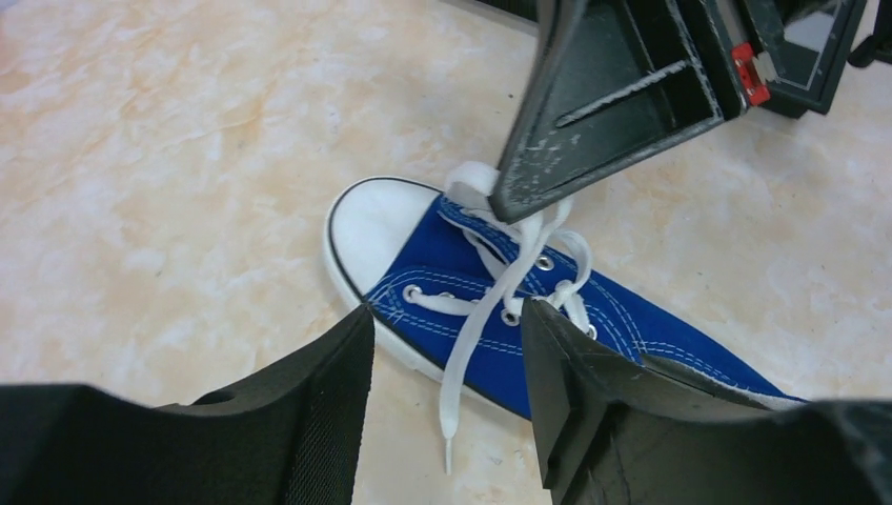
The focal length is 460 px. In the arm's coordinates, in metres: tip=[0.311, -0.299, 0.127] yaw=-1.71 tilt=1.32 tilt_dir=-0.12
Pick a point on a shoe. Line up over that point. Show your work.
Shoe: at (444, 268)
Going straight down, the gripper lands at: (461, 360)
Offset right in the picture ≈ -0.008 m
Offset up in the picture ≈ 0.045 m
Picture right, in the arm's axes = (cos(yaw), sin(yaw)) = (cos(-1.71), sin(-1.71)) = (-0.139, -0.990)
Picture up, in the arm's axes = (-sin(yaw), cos(yaw)) = (0.990, -0.139)
Move = offset right × picture right + offset up × picture up = -0.008 × (-0.139, -0.990) + 0.045 × (0.990, -0.139) = (0.046, 0.002) m
New position = tip + move = (0.311, -0.299) + (0.046, 0.002) = (0.357, -0.297) m
Length of the move = √(0.046² + 0.002²) = 0.046 m
Lined up before the move (within 0.02 m)? 0.046 ≥ 0.02, so no
